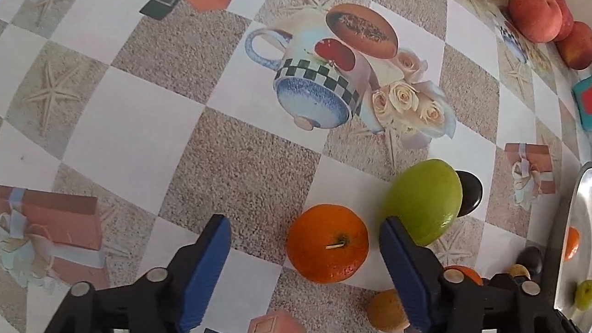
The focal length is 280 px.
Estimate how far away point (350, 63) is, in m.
0.17
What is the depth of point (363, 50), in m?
0.17
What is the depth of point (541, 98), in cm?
22.1
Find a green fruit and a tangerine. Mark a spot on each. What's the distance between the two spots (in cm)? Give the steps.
Green fruit: at (426, 194), depth: about 12.2 cm
Tangerine: at (326, 244), depth: about 10.9 cm
Offset in the image plane: about 5.1 cm
Depth offset = 12.2 - 10.9 = 1.3 cm
Distance = sqrt(offset in the image plane^2 + depth offset^2) = sqrt(5.1^2 + 1.3^2) = 5.3 cm
